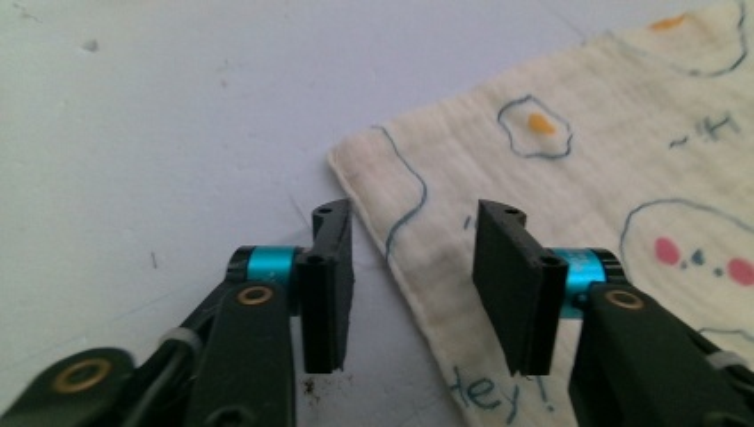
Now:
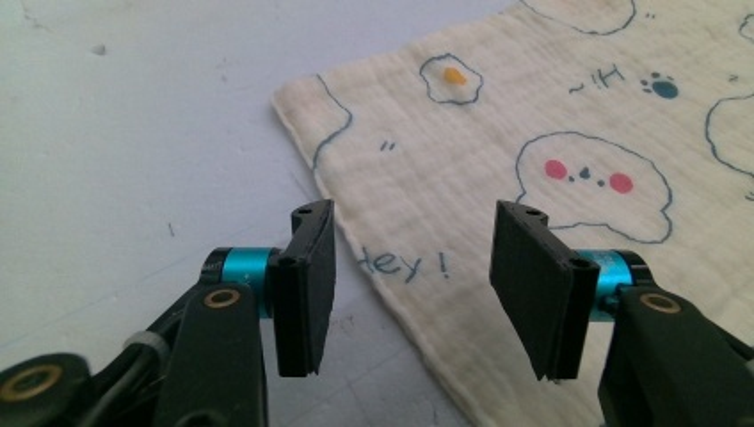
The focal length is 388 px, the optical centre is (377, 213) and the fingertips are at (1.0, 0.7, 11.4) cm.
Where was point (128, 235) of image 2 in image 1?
[106, 265]
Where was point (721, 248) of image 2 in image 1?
out of view
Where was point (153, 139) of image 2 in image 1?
[142, 152]
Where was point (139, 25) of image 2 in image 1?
[136, 20]
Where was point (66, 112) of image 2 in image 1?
[49, 116]
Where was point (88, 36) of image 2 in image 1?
[79, 29]
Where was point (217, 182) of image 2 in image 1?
[209, 206]
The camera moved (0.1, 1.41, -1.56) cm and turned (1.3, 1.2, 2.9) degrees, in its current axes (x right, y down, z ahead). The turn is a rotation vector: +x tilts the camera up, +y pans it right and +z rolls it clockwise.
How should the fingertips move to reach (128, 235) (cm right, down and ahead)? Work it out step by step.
In image 1: (106, 265)
Lens distortion: small
Corrected for the turn = (106, 265) rotated by (-1.3, -1.2, -2.9) degrees = (96, 289)
Parallax in y = 289 - 235 = 54 px
Pixels from centre = 289 - 213 = 76 px
Depth = (focal length * move down - pixels from centre * move ahead) / parallax = (388 * 1.41 - 76 * (-1.56)) / 54 = (547.08 - (-118.56)) / 54 = 665.64 / 54 = 12.3 cm
Right of the camera = (x - centre x) * depth / focal length = (128 - 377) * 12.3 / 388 = -7.9 cm
Down from the camera = (y - centre y) * depth / focal length = (235 - 213) * 12.3 / 388 = 0.7 cm
From the fingertips = (right, down, depth) - fingertips = (-7.9, 0.7, 12.3) - (1.0, 0.7, 11.4) = (-8.9, 0.0, 0.9) cm
Between the fingers? no
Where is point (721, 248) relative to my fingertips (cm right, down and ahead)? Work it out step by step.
In image 1: out of view, so can't triangulate
Depth ~ 13.0 cm
Right of the camera ~ 11.7 cm
Down from the camera ~ 1.2 cm
From the fingertips = (right, down, depth) - fingertips = (11.7, 1.2, 13.0) - (1.0, 0.7, 11.4) = (10.7, 0.5, 1.6) cm
Between the fingers? no
